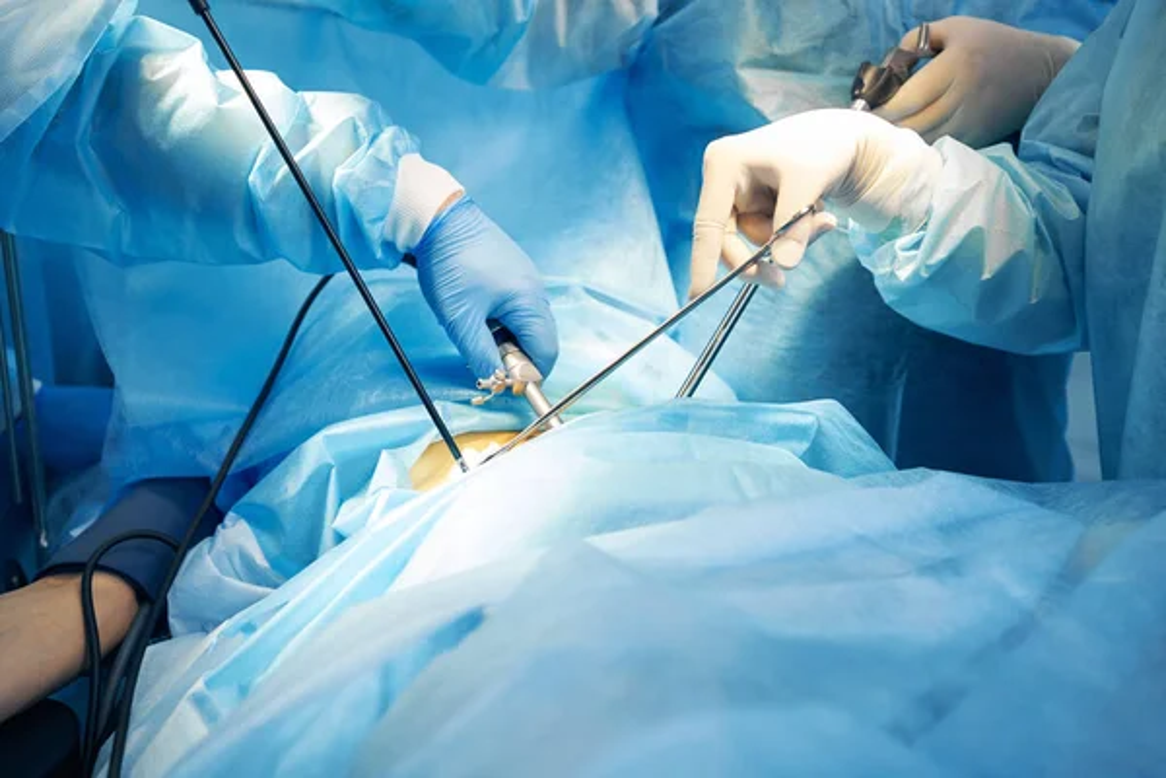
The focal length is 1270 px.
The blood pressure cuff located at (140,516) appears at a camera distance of 76 cm.
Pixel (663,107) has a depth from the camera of 95 cm.
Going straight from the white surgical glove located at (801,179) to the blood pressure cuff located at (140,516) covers 44 cm.
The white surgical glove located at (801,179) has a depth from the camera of 73 cm.
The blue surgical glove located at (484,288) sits 77 cm from the camera.
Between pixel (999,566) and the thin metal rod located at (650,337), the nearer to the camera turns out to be pixel (999,566).
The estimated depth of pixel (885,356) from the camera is 88 cm.
